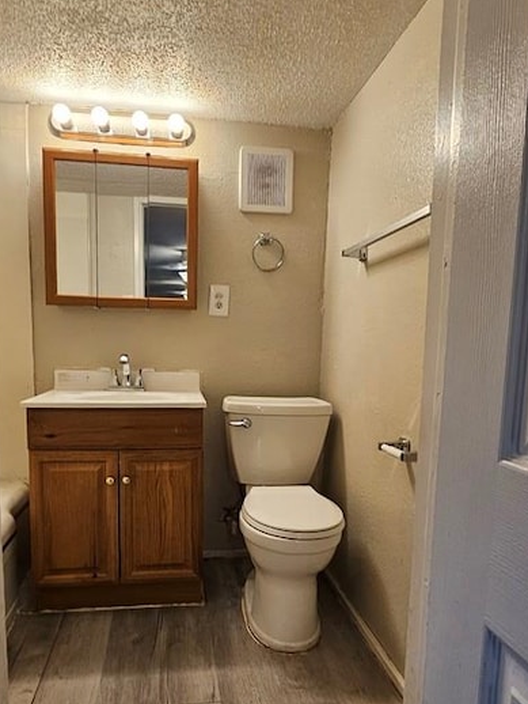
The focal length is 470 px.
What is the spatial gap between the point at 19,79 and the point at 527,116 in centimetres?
209

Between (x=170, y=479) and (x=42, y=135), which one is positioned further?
(x=42, y=135)

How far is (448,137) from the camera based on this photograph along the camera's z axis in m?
0.65

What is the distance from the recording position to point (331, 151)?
7.66 ft

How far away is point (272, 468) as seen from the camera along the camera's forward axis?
6.58 ft

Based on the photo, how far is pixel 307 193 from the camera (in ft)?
7.70

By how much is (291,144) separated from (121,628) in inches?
87.8

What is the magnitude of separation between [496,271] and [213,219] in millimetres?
1910

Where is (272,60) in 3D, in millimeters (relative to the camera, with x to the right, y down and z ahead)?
(25, -1029, 1797)

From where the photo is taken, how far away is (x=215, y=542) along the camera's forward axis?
2.26 m

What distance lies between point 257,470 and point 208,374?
55cm

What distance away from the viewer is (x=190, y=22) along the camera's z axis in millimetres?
1583

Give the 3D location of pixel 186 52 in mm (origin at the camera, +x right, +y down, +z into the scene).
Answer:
(-275, -1031, 1745)

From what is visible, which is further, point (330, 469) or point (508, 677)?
point (330, 469)

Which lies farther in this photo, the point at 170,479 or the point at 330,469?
the point at 330,469

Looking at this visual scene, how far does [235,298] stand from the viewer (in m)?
2.29

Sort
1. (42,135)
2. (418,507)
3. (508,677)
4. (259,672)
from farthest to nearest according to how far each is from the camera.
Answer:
(42,135)
(259,672)
(418,507)
(508,677)

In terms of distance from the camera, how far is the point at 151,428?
1.82m

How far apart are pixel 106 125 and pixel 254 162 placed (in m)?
0.67

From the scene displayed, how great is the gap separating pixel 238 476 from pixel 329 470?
45cm

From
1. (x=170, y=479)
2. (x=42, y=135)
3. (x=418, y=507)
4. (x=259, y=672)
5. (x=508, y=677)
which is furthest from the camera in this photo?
(x=42, y=135)

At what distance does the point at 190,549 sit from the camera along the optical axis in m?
1.82

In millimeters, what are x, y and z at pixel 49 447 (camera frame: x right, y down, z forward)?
(-821, 375, 1738)
